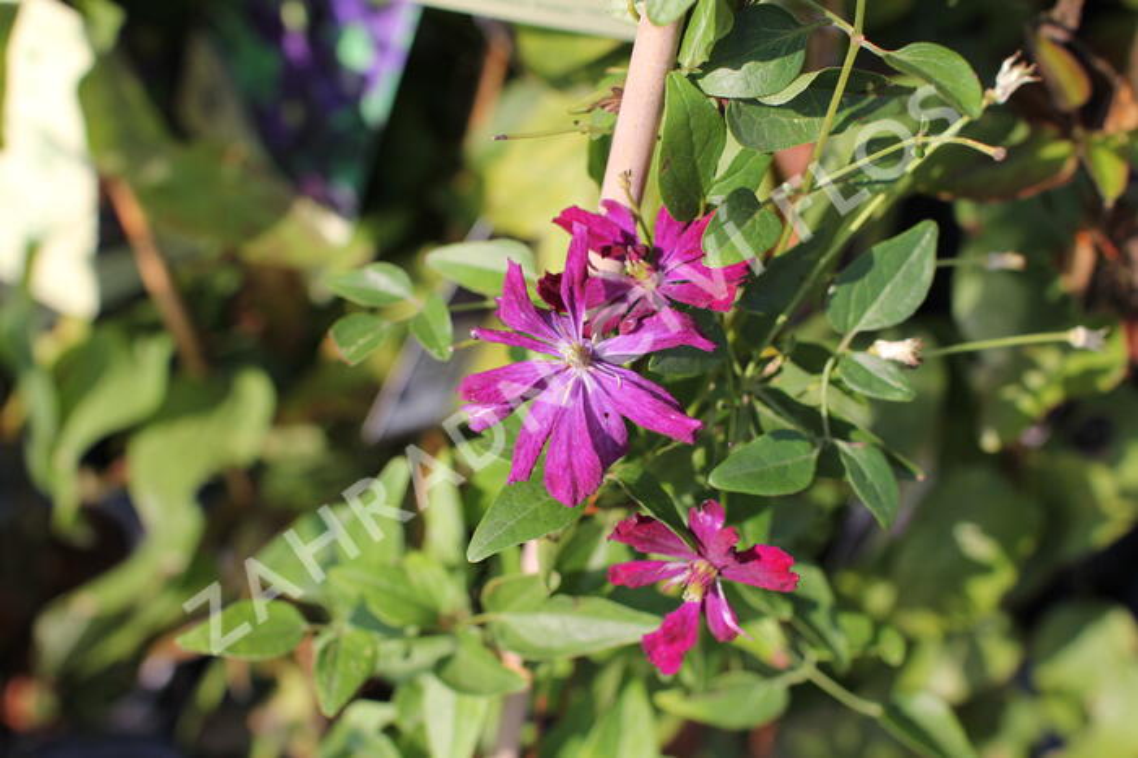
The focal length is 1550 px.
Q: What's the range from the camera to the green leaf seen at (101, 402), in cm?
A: 59.3 centimetres
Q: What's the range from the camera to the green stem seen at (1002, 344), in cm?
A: 34.2 centimetres
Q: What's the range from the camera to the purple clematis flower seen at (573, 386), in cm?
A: 28.7 centimetres
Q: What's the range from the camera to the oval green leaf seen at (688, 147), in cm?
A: 28.6 centimetres
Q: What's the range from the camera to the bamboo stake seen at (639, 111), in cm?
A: 29.4 centimetres
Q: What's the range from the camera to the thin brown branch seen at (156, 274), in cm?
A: 59.5 centimetres
